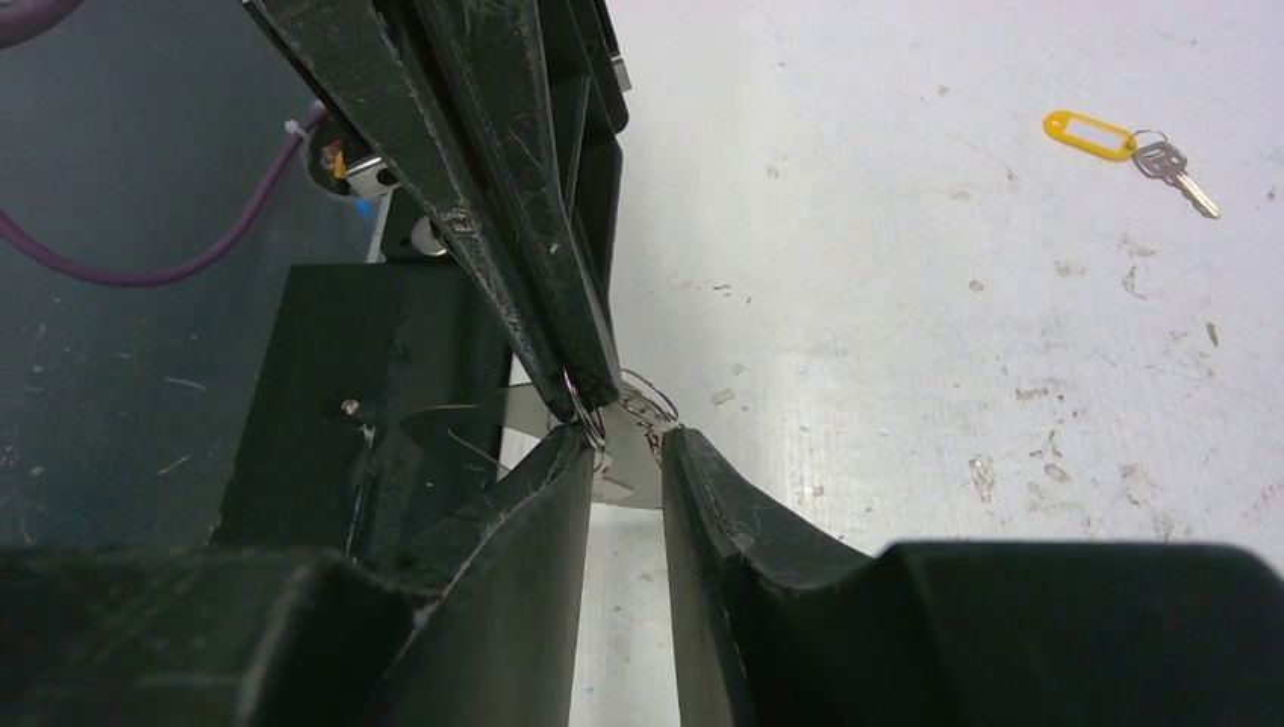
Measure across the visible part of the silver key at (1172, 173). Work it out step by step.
True span ≈ 5.4 cm
Edge pixels: (1145, 146), (1217, 217)
Apparent span = √((1217 − 1145)² + (217 − 146)²) = 101 px
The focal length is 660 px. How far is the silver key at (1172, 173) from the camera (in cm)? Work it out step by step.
Depth = focal length × true span / apparent span = 660 × 5.4 / 101 = 35.3 cm
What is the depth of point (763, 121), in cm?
39.7
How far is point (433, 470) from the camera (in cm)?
32.1
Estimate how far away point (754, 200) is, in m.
0.373
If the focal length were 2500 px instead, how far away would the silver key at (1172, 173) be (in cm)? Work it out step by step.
Depth = focal length × true span / apparent span = 2500 × 5.4 / 101 = 133.7 cm
